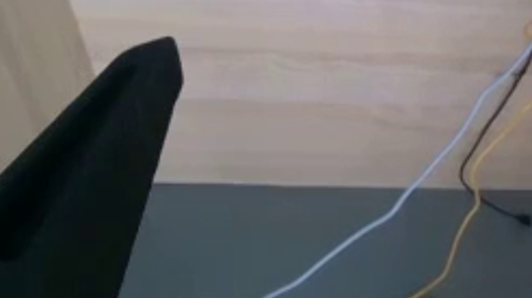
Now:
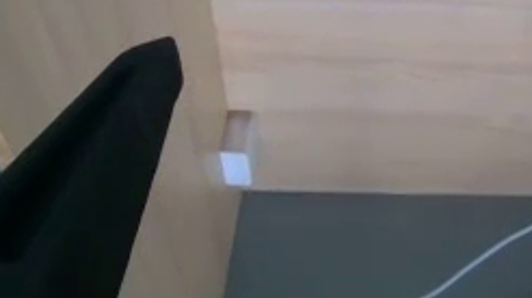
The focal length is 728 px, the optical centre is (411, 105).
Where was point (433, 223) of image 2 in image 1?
[320, 214]
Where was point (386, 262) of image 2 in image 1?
[267, 251]
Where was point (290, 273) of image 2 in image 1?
[171, 260]
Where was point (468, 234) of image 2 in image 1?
[353, 225]
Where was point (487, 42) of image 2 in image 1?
[348, 31]
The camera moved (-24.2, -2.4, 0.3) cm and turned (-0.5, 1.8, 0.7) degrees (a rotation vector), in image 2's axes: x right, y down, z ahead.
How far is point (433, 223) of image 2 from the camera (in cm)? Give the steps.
Match in image 1: (320, 214)
Lens distortion: small
Corrected for the turn = (320, 214) rotated by (0.5, -1.8, -0.7) degrees = (298, 209)
Shift in x = 298 - 433 = -135 px
Pixels from centre = 298 - 411 = -113 px
Depth = (focal length · move right - pixels from centre · move ahead) / shift = (728 · (-24.2) - (-113) · 0.3) / (-135) = (-17617.6 - (-33.9)) / (-135) = -17583.7 / (-135) = 130.2 cm
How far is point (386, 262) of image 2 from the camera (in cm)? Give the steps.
Match in image 1: (267, 251)
Lens distortion: small
Corrected for the turn = (267, 251) rotated by (0.5, -1.8, -0.7) degrees = (245, 247)
Shift in x = 245 - 386 = -141 px
Pixels from centre = 245 - 411 = -166 px
Depth = (focal length · move right - pixels from centre · move ahead) / shift = (728 · (-24.2) - (-166) · 0.3) / (-141) = (-17617.6 - (-49.8)) / (-141) = -17567.8 / (-141) = 124.6 cm
